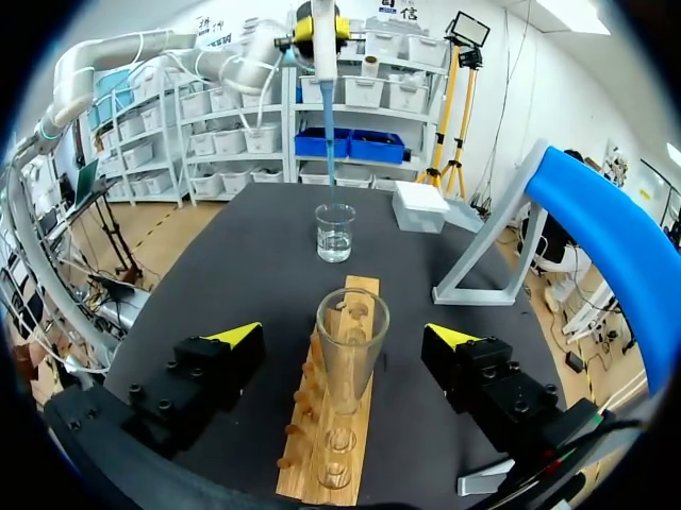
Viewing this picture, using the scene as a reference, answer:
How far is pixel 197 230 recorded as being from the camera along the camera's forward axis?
5.648ft

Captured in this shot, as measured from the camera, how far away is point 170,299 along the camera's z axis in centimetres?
28.2

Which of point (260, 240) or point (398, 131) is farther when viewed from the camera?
point (398, 131)

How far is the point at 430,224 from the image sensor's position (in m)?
0.462

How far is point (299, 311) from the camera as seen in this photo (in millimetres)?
299

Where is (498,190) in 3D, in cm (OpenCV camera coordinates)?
(182.8, -68.7, 216.2)

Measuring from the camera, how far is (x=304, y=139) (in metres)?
1.562

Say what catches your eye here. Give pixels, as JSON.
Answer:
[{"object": "test tube", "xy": [351, 340]}]

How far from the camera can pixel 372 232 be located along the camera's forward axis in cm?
46.5

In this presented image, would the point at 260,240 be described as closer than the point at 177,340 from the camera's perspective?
No

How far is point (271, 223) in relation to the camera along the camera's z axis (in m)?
0.468

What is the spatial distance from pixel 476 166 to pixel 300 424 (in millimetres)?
2610

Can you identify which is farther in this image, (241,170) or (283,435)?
(241,170)

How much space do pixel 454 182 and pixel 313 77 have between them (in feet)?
5.617

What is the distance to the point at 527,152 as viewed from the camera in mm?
1791

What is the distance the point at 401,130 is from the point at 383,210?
1.832 m

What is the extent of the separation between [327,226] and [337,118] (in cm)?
202.8

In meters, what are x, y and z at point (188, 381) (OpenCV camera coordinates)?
(-0.068, 0.058, 0.067)
